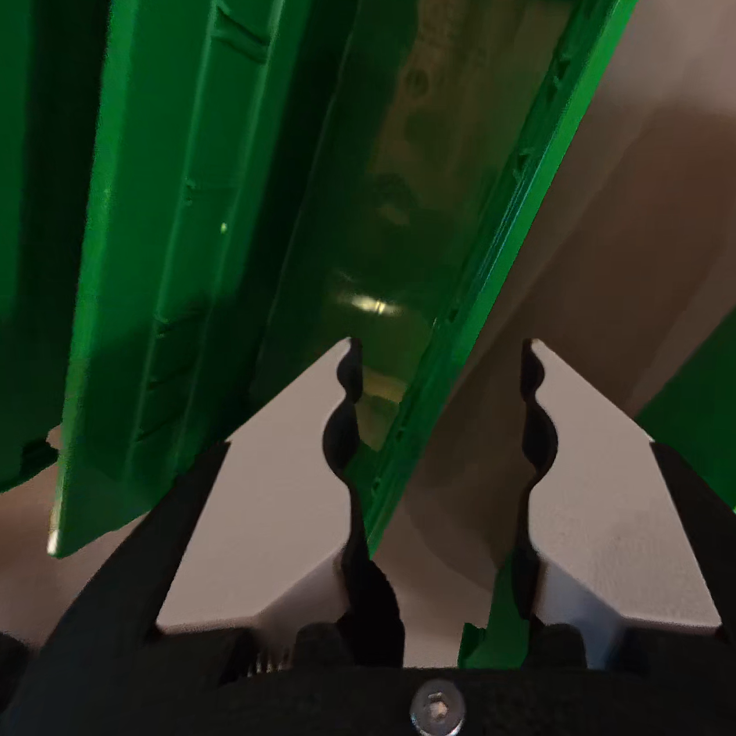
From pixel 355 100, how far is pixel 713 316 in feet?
0.589

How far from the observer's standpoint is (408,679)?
0.168 feet

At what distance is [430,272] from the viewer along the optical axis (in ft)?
0.704

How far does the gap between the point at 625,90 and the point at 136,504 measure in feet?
0.844

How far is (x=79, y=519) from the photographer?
18.3 cm

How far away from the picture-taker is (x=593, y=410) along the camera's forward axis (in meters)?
0.094

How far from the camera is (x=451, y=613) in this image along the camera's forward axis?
0.912 feet

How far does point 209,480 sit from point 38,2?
169mm

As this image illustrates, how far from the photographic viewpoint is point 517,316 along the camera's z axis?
210 mm

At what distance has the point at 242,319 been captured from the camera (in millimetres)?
219

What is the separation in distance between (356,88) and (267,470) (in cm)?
17.4

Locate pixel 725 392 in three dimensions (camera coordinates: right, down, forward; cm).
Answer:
(12.8, 0.9, 14.8)

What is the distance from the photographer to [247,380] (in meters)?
0.253

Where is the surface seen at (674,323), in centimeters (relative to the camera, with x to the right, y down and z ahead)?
(13.8, -2.0, 19.0)

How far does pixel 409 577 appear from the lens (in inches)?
10.91

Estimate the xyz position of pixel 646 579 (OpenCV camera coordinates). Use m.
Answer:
(0.040, 0.030, 0.060)
